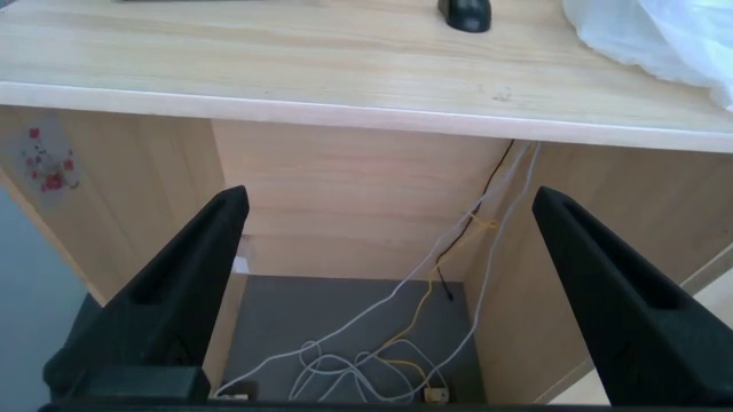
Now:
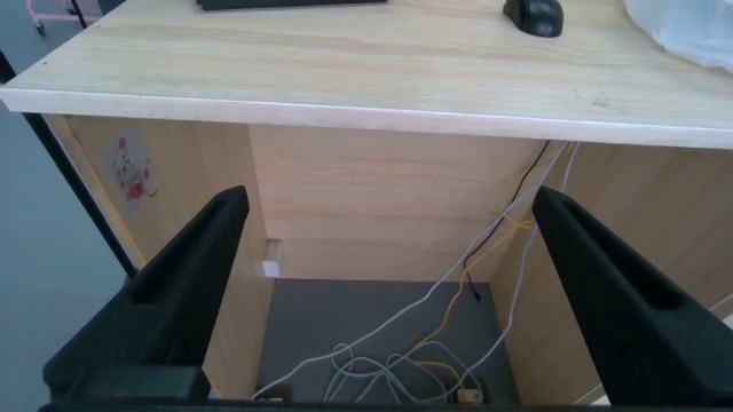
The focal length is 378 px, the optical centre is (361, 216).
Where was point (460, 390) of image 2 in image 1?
[427, 389]
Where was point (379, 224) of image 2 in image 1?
[348, 222]
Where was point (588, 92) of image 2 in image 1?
[493, 87]
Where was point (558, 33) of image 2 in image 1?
[485, 29]
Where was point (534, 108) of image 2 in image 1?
[431, 102]
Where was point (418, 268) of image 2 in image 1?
[390, 266]
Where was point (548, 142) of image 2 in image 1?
[512, 141]
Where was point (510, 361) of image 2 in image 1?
[479, 359]
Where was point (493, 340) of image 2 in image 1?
[461, 339]
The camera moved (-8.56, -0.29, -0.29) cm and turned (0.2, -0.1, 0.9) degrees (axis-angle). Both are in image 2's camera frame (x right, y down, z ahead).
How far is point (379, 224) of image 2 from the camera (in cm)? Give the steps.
Same point in image 1: (348, 222)
Lens distortion: small
Without the rotation = (348, 222) rotated by (-0.2, 0.1, -0.9) degrees = (349, 224)
Parallax in x = 349 - 379 = -30 px
Pixels from centre = 349 - 361 = -12 px
Depth = (focal length · move right - pixels from centre · move ahead) / parallax = (378 · (-8.56) - (-12) · (-0.29)) / (-30) = (-3235.68 - 3.48) / (-30) = -3239.16 / (-30) = 108.0 cm
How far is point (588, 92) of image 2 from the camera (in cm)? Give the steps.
Same point in image 1: (493, 87)
Lens distortion: small
Without the rotation = (493, 87) rotated by (-0.2, 0.1, -0.9) degrees = (492, 86)
Parallax in x = 492 - 588 = -96 px
Pixels from centre = 492 - 361 = 131 px
Depth = (focal length · move right - pixels from centre · move ahead) / parallax = (378 · (-8.56) - 131 · (-0.29)) / (-96) = (-3235.68 - (-37.99)) / (-96) = -3197.69 / (-96) = 33.3 cm
